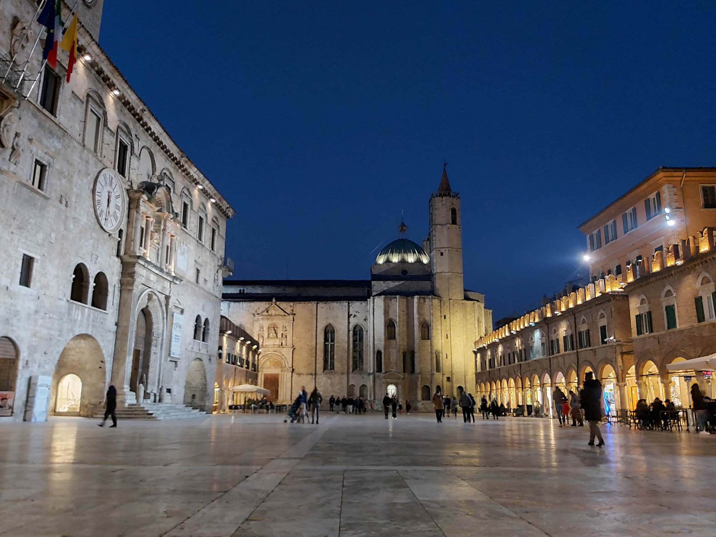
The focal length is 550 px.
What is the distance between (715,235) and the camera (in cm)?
2273

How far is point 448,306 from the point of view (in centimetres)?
6581

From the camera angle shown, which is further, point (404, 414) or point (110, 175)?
point (404, 414)

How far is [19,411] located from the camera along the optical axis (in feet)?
63.5

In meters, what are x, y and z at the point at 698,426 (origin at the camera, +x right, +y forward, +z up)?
(12.14, 19.62, -5.63)

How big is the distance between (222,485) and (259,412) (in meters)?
39.2

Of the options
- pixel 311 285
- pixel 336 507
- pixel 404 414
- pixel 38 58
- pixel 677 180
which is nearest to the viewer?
pixel 336 507

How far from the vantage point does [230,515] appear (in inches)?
185

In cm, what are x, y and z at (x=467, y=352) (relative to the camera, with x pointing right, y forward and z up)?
(1291, 6531, -999)

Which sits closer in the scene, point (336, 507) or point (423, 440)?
point (336, 507)

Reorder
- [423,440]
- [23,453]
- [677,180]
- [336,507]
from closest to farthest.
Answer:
[336,507] → [23,453] → [423,440] → [677,180]

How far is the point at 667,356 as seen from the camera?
83.3 ft

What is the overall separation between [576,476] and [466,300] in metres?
60.6

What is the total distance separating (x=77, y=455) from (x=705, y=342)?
2339cm

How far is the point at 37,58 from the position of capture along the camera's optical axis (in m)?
20.2

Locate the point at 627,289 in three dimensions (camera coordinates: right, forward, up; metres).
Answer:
(14.47, 29.58, -1.14)

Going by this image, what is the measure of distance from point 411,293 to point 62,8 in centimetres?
4934

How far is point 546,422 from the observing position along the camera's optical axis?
28.4 meters

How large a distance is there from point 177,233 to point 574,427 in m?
24.1

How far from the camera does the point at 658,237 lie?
3073 centimetres

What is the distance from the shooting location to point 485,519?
4609mm

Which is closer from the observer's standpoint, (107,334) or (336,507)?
(336,507)

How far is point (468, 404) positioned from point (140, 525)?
23.5 metres
